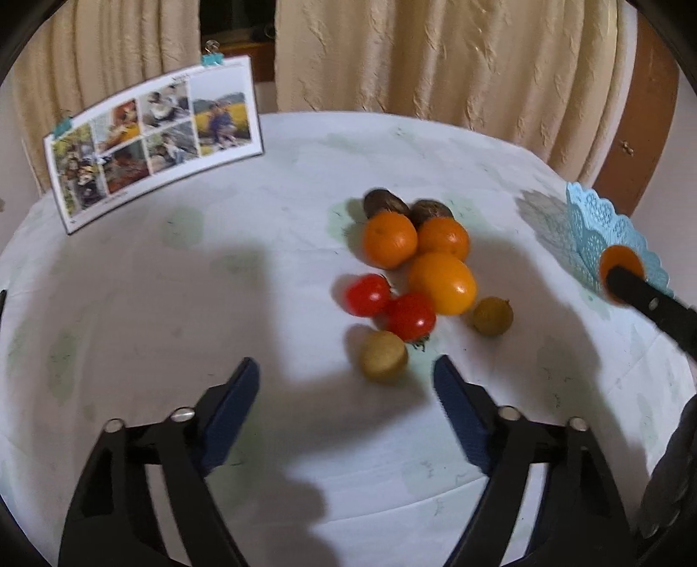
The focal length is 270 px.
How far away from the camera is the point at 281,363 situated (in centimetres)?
14.0

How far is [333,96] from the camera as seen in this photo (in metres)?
0.521

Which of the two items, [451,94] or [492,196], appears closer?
[492,196]

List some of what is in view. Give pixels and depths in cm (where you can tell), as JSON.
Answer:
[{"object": "white-clothed table", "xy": [174, 305], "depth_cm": 15.6}, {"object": "photo calendar", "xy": [152, 140], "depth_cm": 22.0}, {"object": "basket", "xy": [610, 236]}]

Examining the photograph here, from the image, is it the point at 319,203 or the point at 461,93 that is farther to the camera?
the point at 461,93

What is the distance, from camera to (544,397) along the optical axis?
0.430 ft

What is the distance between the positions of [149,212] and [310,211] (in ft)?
0.594

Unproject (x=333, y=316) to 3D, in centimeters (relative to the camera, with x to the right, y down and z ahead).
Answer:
(-0.7, 1.7, 16.3)

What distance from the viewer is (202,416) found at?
0.069 m

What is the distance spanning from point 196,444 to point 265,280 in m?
0.128

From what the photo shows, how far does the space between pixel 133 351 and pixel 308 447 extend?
0.417ft

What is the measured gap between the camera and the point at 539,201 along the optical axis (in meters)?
0.302

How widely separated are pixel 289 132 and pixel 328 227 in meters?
0.235

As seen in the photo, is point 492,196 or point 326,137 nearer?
point 492,196

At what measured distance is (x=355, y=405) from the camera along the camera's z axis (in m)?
0.129

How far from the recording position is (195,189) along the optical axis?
25.1cm

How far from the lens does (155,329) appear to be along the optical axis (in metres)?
0.143

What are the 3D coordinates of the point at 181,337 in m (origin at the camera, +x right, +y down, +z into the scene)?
(-0.103, 0.031, 0.143)
